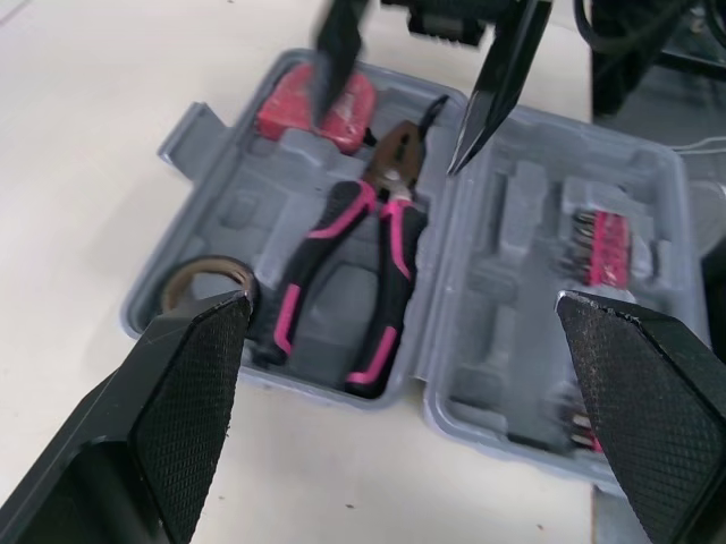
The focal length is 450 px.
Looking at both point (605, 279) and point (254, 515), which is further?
point (605, 279)

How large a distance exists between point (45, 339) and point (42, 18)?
238mm

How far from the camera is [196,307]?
8.3 centimetres

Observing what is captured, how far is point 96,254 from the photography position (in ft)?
0.689

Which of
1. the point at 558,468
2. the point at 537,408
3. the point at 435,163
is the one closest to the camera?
the point at 558,468

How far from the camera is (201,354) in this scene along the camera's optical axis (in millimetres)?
74

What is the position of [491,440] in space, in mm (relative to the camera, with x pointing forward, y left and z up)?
(166, -47, -63)

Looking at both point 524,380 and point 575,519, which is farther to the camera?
point 524,380

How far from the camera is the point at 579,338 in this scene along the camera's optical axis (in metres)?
0.092

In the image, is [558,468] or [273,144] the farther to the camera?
[273,144]

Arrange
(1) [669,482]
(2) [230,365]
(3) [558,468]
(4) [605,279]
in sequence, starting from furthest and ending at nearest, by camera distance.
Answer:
(4) [605,279] → (3) [558,468] → (2) [230,365] → (1) [669,482]

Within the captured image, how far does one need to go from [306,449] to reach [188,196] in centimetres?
12.8

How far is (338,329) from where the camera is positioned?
0.198 m

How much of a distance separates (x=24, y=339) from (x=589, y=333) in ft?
0.702

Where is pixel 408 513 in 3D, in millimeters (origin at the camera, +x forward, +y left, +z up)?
(168, -17, -92)

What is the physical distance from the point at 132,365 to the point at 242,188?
176 millimetres

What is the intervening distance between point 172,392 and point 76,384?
0.492 ft

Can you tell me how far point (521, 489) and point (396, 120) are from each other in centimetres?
20.5

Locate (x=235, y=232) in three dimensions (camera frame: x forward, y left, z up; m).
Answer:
(0.217, 0.063, 0.018)

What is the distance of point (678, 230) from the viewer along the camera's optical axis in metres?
0.236

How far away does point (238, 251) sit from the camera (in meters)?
0.213

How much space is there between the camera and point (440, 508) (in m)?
0.170

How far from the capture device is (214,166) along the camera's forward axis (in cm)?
22.5
